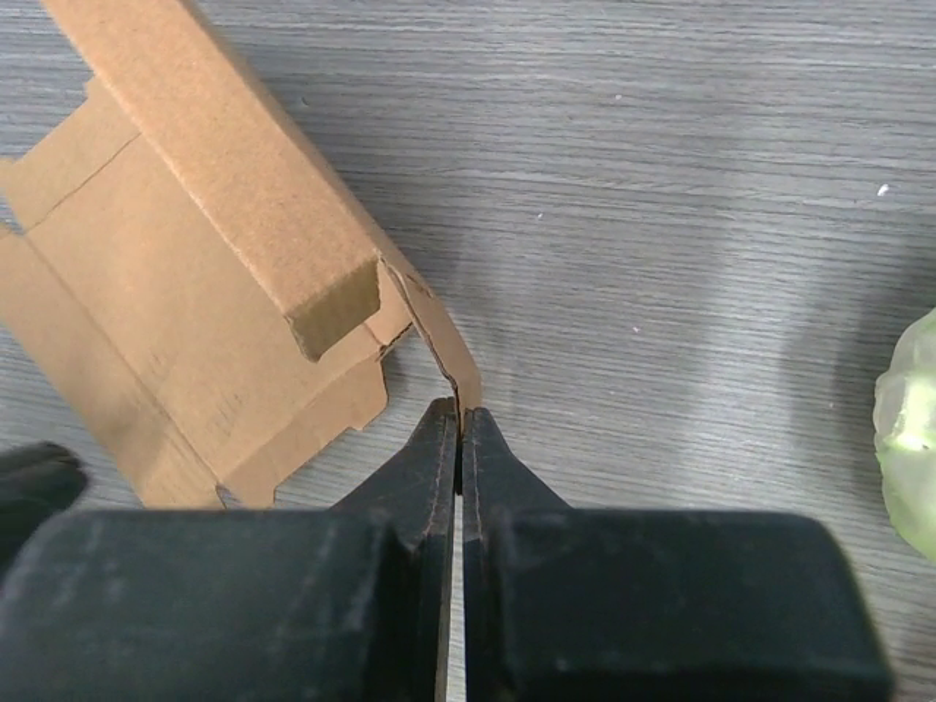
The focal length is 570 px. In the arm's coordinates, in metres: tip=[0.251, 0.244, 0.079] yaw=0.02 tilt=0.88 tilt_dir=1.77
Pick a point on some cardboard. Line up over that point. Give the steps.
Cardboard: pixel (202, 288)
Spot straight below the gripper: (498, 397)
Error right in the image ~ -0.108 m
Error up in the image ~ 0.039 m
Image right, in the arm's axes = (cos(yaw), sin(yaw)) = (cos(0.02), sin(0.02)) = (1.000, 0.020)
Image up, in the arm's axes = (-sin(yaw), cos(yaw)) = (-0.020, 1.000)
Move = error right * image right + error up * image up = -0.108 * (1.000, 0.020) + 0.039 * (-0.020, 1.000) = (-0.109, 0.037) m
Target = tip + move = (0.251, 0.244) + (-0.109, 0.037) = (0.142, 0.281) m
Distance to move = sqrt((-0.109)**2 + 0.037**2) = 0.115 m
Lined up before the move (within 0.02 m)? 0.115 >= 0.02, so no
